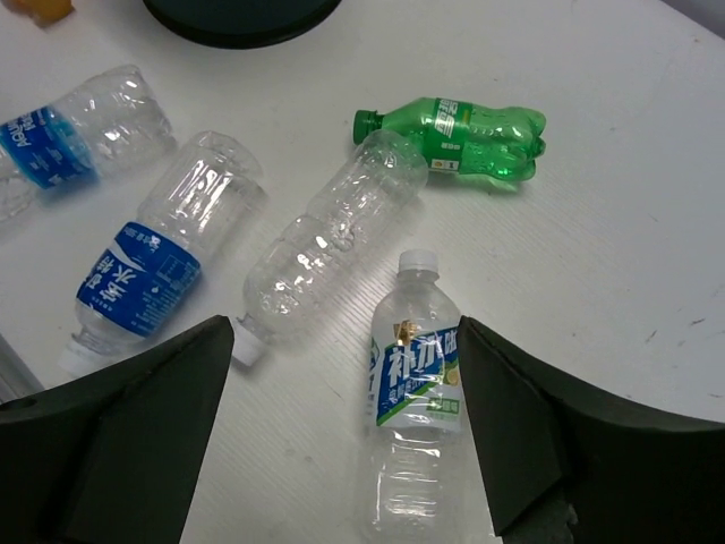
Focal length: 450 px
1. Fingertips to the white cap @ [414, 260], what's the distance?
approximately 19.3 centimeters
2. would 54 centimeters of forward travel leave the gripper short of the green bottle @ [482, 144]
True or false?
false
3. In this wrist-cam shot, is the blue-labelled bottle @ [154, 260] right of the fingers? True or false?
false
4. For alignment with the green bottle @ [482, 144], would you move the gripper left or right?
right
